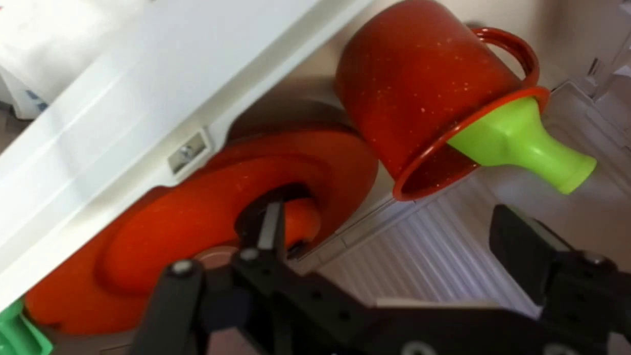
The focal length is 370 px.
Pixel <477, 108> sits 190 millimeters from the camera.
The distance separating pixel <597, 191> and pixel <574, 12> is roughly 178 millimeters.
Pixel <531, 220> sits 139 millimeters from the camera.
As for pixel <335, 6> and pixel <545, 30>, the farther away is pixel <545, 30>.
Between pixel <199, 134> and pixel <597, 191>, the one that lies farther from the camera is pixel <597, 191>.
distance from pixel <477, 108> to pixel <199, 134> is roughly 137 millimeters
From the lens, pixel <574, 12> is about 278 millimeters away.
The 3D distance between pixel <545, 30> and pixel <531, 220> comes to 240 millimeters.
